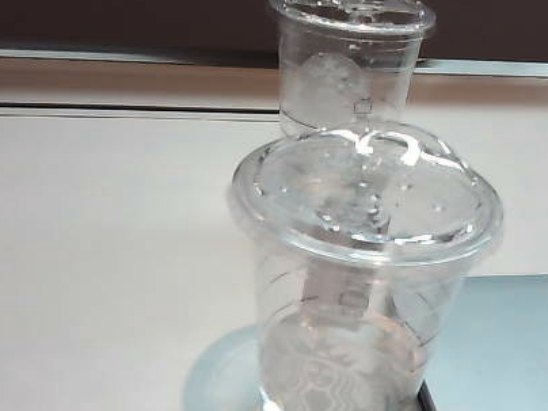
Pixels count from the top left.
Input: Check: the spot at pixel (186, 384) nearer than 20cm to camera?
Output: No.
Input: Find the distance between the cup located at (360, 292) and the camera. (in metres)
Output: I'd say 0.190m.
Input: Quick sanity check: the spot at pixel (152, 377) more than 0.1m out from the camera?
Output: Yes.
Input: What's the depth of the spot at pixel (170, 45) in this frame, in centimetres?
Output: The depth is 68.6cm.
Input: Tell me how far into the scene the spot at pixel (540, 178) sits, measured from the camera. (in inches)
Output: The spot at pixel (540, 178) sits about 20.4in away.
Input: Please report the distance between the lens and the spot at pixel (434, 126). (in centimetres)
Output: It's roughly 60.3cm from the lens.
